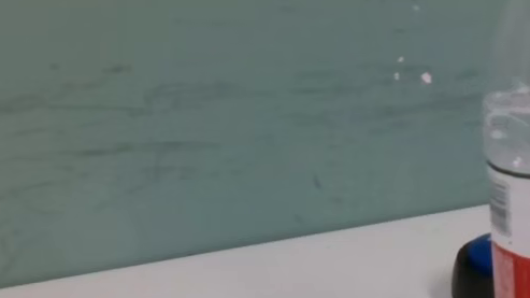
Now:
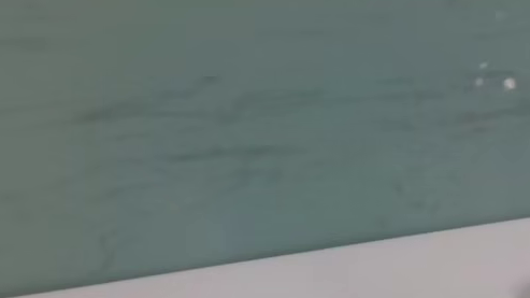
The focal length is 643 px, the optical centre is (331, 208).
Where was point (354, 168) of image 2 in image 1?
[270, 162]
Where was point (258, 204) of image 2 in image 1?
[169, 200]
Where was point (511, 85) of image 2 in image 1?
[428, 80]
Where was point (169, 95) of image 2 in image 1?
[70, 83]
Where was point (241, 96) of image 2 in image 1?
[149, 85]
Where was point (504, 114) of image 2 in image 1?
[421, 109]
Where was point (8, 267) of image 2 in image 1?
out of view
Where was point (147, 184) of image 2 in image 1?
[47, 178]
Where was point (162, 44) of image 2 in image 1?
[62, 29]
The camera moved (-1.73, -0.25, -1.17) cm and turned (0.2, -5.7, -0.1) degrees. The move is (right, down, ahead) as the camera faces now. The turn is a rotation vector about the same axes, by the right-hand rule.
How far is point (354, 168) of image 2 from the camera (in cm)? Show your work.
Match in image 1: (270, 162)
Lens distortion: small
With the camera's turn undone = (270, 162) rotated by (-0.2, 5.7, 0.1) degrees = (334, 164)
Shift in x = 334 - 354 = -20 px
Pixels from centre = 334 - 331 = 3 px
Depth = (focal length * move right - pixels from centre * move ahead) / shift = (643 * (-1.73) - 3 * (-1.17)) / (-20) = (-1112.39 - (-3.51)) / (-20) = -1108.88 / (-20) = 55.4 cm
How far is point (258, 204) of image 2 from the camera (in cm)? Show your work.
Match in image 1: (169, 200)
Lens distortion: small
With the camera's turn undone = (169, 200) rotated by (-0.2, 5.7, 0.1) degrees = (236, 202)
Shift in x = 236 - 258 = -22 px
Pixels from centre = 236 - 331 = -95 px
Depth = (focal length * move right - pixels from centre * move ahead) / shift = (643 * (-1.73) - (-95) * (-1.17)) / (-22) = (-1112.39 - 111.15) / (-22) = -1223.54 / (-22) = 55.6 cm
